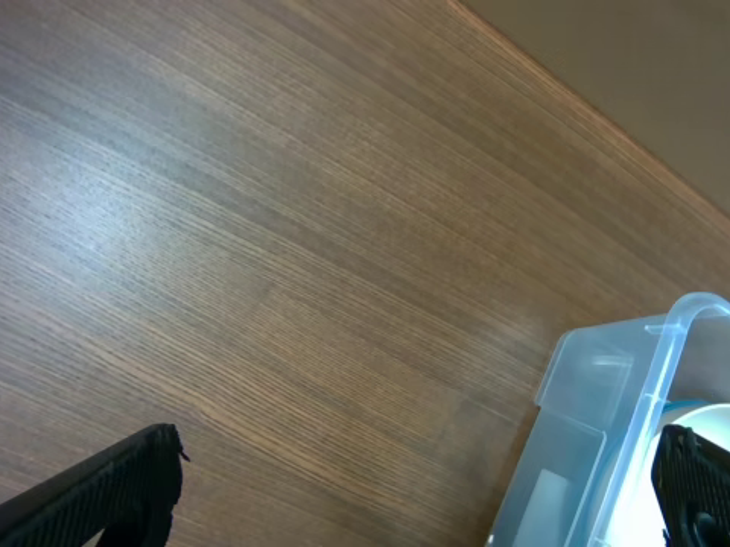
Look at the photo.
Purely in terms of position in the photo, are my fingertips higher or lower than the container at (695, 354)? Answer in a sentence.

The fingertips are lower in the photo.

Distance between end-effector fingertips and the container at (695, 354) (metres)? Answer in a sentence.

The container at (695, 354) is located 0.307 m from the end effector's fingertips.

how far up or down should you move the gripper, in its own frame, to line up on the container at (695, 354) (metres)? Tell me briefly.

Go 0.125 m down.

